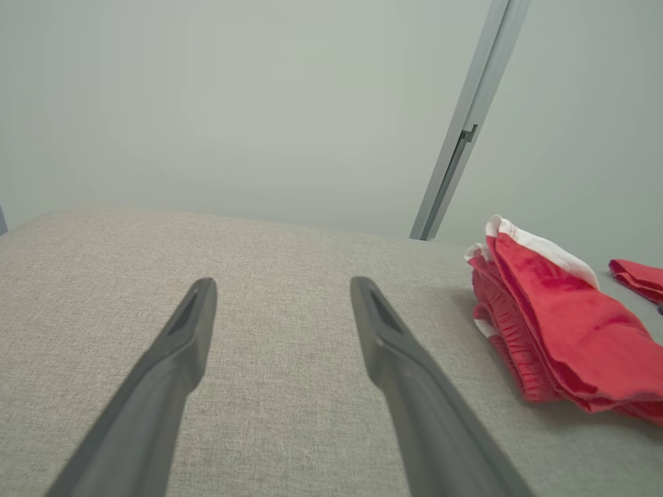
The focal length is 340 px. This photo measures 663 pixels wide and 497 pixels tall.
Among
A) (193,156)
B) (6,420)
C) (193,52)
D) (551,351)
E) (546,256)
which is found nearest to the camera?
(6,420)

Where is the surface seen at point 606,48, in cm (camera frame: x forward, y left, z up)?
(68.2, -52.7, 38.3)

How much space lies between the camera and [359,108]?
26.62 inches

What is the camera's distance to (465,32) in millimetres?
637

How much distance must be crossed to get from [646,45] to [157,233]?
0.941m

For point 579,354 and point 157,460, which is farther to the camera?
point 579,354

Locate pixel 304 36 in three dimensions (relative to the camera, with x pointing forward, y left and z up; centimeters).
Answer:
(59.8, 4.7, 37.6)

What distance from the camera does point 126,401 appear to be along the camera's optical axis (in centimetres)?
6.1

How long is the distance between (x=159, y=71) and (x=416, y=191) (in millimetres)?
571

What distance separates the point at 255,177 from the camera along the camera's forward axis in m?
0.711

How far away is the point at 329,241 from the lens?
43.9cm

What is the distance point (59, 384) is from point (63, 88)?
62.8 cm

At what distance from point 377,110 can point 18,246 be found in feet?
2.017

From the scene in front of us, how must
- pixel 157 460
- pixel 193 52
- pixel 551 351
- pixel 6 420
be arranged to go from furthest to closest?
1. pixel 193 52
2. pixel 551 351
3. pixel 6 420
4. pixel 157 460

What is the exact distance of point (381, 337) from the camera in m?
0.081

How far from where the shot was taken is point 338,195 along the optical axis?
760 mm

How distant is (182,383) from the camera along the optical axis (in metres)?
0.073

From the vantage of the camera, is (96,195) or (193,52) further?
(96,195)

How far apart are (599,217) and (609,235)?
6.9cm

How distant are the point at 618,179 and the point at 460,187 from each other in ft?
1.184

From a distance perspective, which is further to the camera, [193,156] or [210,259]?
[193,156]

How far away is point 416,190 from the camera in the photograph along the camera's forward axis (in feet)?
2.565

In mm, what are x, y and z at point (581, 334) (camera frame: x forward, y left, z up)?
(271, -183, -63)
